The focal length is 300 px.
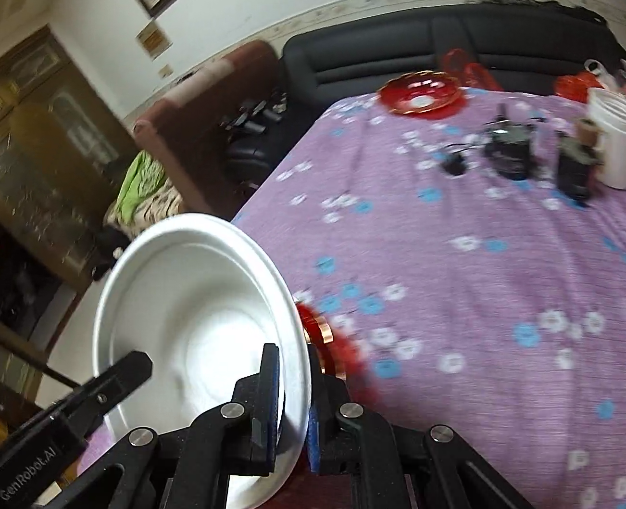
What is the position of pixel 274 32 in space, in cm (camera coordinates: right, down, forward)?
(-19.0, -136.5, 142.2)

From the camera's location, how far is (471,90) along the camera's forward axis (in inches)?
17.59

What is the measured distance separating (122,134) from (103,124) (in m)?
0.272

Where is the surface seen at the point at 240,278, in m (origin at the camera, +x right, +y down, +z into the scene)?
(-0.035, 0.012, 0.139)

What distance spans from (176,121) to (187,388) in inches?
49.03

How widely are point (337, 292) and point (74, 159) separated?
3200mm

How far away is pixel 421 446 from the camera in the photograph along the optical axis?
6.2 centimetres

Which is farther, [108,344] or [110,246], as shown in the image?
[110,246]

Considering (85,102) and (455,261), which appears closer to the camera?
(455,261)

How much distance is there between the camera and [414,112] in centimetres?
46.2

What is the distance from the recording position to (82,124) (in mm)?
2137

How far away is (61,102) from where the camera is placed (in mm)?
1864

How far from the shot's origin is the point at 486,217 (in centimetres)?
27.9

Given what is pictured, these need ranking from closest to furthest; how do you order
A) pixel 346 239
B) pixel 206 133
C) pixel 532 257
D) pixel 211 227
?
pixel 211 227 < pixel 532 257 < pixel 346 239 < pixel 206 133

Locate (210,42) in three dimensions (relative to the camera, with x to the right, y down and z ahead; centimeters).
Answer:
(-66.4, -150.9, 158.4)

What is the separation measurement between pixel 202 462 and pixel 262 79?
1.750 metres

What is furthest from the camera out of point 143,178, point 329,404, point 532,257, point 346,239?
point 143,178

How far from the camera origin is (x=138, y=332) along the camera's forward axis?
144 mm

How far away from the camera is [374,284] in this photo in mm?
282

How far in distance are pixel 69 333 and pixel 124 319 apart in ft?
9.595

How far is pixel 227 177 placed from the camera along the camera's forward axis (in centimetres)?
138.6

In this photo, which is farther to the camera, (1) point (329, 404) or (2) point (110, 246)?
(2) point (110, 246)

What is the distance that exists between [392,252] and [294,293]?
0.111 metres
